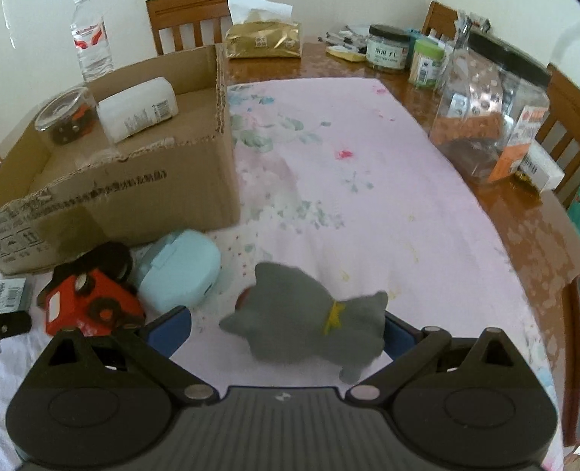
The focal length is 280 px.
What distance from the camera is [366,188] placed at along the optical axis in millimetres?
225

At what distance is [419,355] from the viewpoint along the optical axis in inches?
2.73

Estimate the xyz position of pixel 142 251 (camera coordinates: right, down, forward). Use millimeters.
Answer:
(-108, 11, 186)

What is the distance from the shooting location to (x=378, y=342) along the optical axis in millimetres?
108

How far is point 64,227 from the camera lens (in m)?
0.148

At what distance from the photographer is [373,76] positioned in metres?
0.382

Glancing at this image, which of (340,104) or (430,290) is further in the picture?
(340,104)

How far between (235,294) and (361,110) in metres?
0.259

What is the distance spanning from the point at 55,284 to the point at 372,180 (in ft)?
0.884

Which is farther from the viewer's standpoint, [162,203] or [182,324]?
[162,203]

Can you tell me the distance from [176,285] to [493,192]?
0.295 meters

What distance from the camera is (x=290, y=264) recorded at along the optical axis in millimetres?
182

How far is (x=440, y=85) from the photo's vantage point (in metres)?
0.347

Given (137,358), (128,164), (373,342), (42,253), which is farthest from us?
(42,253)

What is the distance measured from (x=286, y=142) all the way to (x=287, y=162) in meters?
0.030

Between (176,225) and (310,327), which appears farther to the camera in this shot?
(176,225)

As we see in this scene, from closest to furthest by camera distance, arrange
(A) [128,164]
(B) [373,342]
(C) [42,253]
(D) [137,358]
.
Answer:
(D) [137,358] < (B) [373,342] < (A) [128,164] < (C) [42,253]

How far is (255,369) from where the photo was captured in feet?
0.466

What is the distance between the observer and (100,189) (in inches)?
5.38

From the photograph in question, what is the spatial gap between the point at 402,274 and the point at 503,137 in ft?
0.586

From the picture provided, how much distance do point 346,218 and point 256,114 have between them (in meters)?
0.171

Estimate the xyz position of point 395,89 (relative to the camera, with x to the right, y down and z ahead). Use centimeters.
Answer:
(15.6, -21.7, 35.5)

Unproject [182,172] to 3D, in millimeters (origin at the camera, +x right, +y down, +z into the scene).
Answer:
(-60, -36, 147)
